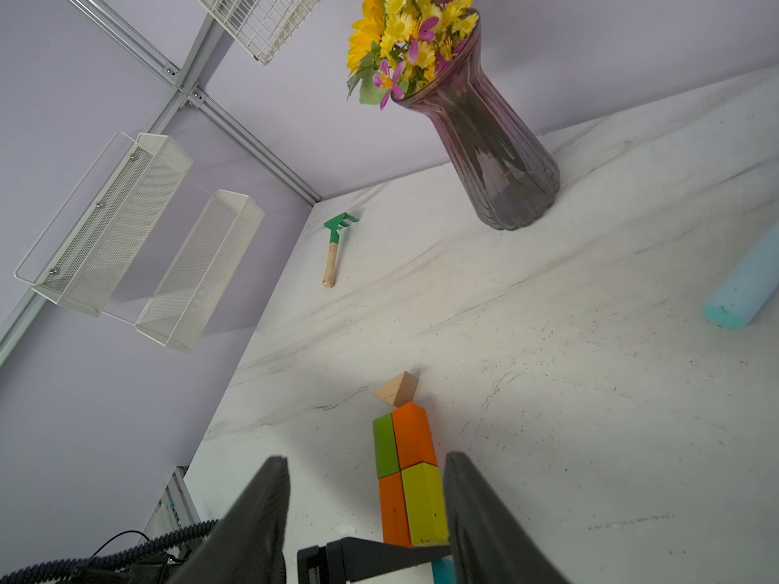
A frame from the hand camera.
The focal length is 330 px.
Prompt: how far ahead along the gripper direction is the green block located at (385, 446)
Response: The green block located at (385, 446): 194 millimeters.

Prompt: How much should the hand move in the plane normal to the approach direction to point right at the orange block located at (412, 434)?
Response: Aligning the claw with the orange block located at (412, 434) in the gripper's frame takes 52 millimeters to the right and 205 millimeters down.

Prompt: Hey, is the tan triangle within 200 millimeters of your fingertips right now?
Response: nope

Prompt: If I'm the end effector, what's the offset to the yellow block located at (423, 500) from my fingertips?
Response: It needs 57 millimeters to the right, 224 millimeters down and 133 millimeters forward.

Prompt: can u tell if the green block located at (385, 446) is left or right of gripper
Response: The answer is right.

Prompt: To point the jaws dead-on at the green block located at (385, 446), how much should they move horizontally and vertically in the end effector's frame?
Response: In gripper coordinates, pointing the fingers straight at the green block located at (385, 446) calls for a shift of 24 millimeters to the right and 230 millimeters down.

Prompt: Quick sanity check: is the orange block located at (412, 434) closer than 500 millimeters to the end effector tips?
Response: yep

